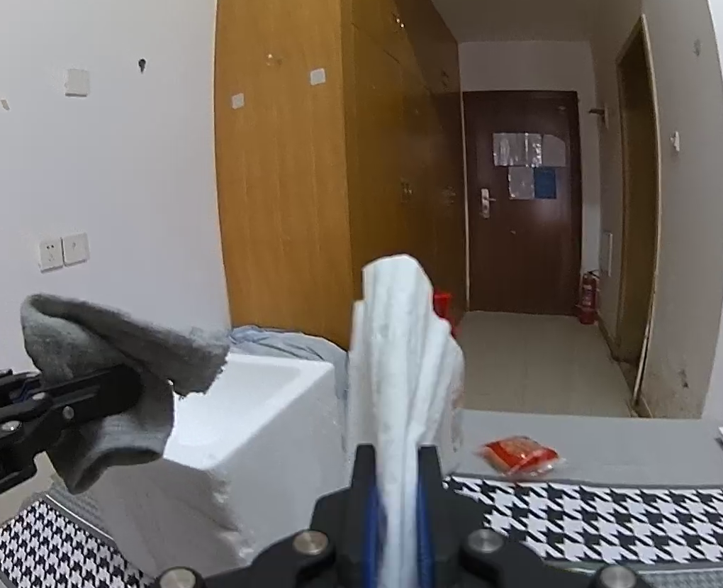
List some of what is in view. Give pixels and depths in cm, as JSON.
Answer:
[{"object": "white cloth", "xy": [405, 374], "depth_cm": 11.3}, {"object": "bench", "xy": [607, 516], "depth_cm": 33.8}, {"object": "grey sock", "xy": [125, 359], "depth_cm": 16.9}, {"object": "foam box", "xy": [260, 416], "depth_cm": 28.2}]

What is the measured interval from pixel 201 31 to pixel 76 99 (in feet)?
2.31

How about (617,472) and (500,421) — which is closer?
(617,472)

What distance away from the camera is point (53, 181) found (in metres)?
1.02

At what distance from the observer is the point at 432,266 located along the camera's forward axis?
2.74 meters

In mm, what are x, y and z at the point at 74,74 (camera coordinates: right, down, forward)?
(-908, -719, 1020)

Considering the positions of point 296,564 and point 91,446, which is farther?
point 91,446

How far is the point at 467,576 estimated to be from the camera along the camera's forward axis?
0.219 feet

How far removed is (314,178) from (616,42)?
2.30m

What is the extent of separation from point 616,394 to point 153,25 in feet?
9.36

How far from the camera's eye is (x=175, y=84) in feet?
4.70

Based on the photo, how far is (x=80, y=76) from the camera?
104.1cm

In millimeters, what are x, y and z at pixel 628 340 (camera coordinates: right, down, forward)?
(1761, 266, 2479)

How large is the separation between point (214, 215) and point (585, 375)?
2266mm

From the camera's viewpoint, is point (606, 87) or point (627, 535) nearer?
point (627, 535)

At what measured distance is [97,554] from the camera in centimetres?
32.7

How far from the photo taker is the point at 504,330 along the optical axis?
3407 millimetres

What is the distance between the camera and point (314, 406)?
337 millimetres
